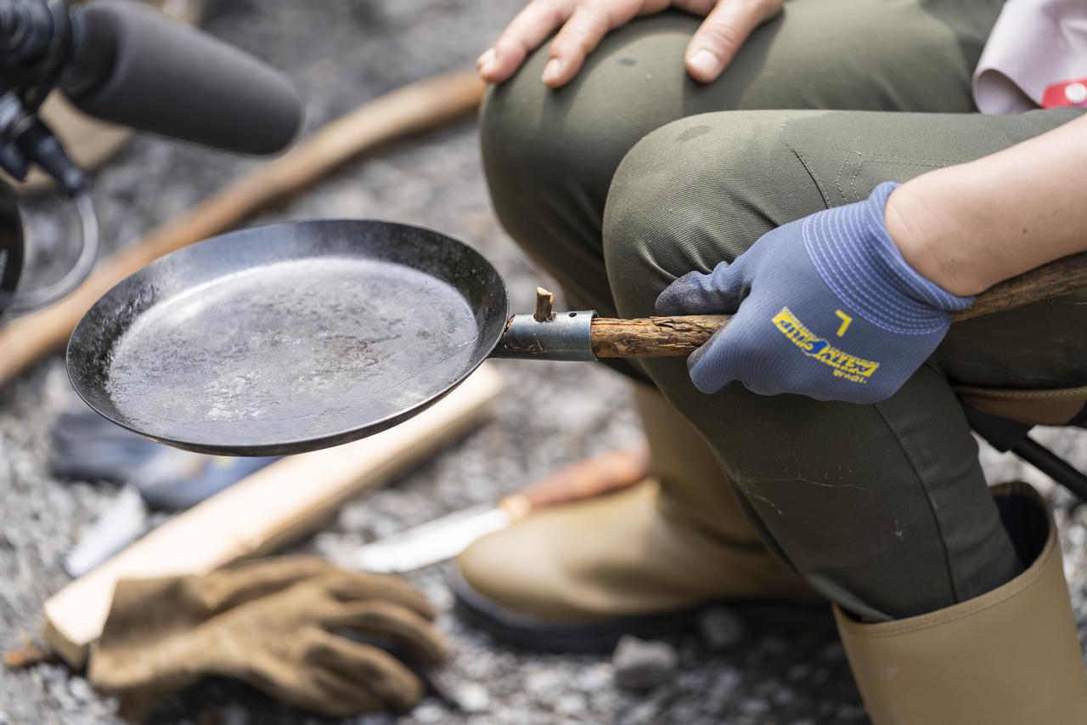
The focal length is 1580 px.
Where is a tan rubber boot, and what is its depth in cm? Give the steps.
Location: (623, 554)
Edges: (460, 609), (740, 515)
Span in pixels = sqrt((740 - 460)^2 + (609 - 515)^2) = 295 px
Actual span: about 21.5 cm
Distance from the camera = focal length * actual span / span in pixels = 1580 * 21.5 / 295 = 115.2 cm
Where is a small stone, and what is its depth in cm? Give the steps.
Location: (643, 663)
Edges: (612, 664), (678, 661)
Span in pixels = sqrt((678 - 612)^2 + (664 - 661)^2) = 66 px
Actual span: about 4.7 cm
Distance from the camera = focal length * actual span / span in pixels = 1580 * 4.7 / 66 = 112.5 cm
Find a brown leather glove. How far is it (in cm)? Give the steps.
Location: (267, 635)
Edges: (98, 642), (443, 638)
Span in pixels = sqrt((443 - 98)^2 + (642 - 638)^2) = 345 px
Actual span: about 23.9 cm
Distance from the camera = focal length * actual span / span in pixels = 1580 * 23.9 / 345 = 109.5 cm
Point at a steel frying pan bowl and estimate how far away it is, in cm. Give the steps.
Location: (290, 334)
Edges: (70, 373), (508, 302)
Span in pixels = sqrt((508 - 70)^2 + (373 - 302)^2) = 444 px
Actual span: about 25.2 cm
Distance from the camera = focal length * actual span / span in pixels = 1580 * 25.2 / 444 = 89.7 cm
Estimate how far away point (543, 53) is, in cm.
99.1
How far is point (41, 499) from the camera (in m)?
1.29
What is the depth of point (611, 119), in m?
0.96
